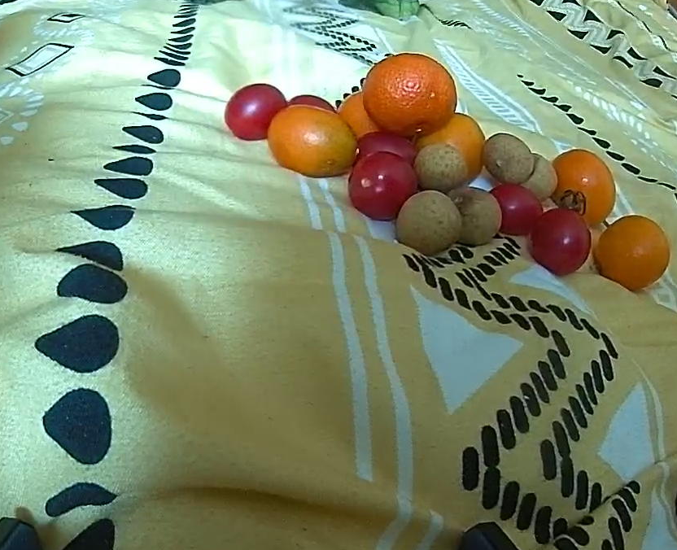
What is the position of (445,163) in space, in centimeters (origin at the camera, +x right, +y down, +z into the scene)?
(4.5, -4.8, 20.5)

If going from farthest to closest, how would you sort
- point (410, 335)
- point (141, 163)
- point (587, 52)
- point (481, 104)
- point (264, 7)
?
point (587, 52), point (264, 7), point (481, 104), point (141, 163), point (410, 335)

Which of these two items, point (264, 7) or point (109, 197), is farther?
point (264, 7)

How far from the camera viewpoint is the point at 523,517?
10.5 cm

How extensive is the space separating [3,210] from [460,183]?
0.173 m

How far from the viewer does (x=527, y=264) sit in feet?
0.636

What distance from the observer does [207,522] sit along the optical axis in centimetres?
8.3

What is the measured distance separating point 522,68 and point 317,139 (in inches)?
13.53

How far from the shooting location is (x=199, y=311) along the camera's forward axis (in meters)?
0.122

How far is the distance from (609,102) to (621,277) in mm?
329

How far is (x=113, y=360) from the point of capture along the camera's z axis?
3.71 inches

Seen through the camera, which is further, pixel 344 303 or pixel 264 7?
pixel 264 7

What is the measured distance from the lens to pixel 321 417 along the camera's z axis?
107mm

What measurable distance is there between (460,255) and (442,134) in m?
0.060

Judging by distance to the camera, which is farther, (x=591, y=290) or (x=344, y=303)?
(x=591, y=290)

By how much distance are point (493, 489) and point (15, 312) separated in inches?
4.75

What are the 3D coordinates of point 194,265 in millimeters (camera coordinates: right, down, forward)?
(-38, -3, 131)

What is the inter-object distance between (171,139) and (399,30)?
34.3 centimetres

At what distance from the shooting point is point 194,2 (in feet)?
1.528

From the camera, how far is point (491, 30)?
63.3 centimetres

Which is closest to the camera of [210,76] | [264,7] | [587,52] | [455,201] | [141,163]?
[141,163]

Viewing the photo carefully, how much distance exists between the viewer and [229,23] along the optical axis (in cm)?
32.8

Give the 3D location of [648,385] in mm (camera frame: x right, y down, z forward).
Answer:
(107, 30, 144)
